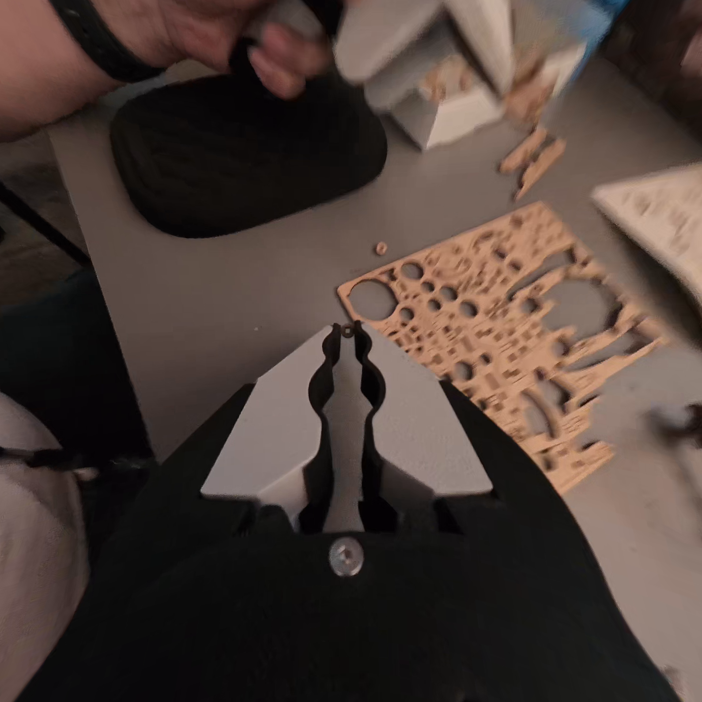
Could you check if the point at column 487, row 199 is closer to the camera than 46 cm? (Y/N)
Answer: Y
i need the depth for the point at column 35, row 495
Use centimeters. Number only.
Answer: 19.4
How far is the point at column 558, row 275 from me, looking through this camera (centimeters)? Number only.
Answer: 20.7
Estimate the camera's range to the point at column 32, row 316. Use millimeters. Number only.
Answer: 283
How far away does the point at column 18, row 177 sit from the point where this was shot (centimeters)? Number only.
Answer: 102.1
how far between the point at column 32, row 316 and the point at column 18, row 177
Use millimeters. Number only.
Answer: 1259
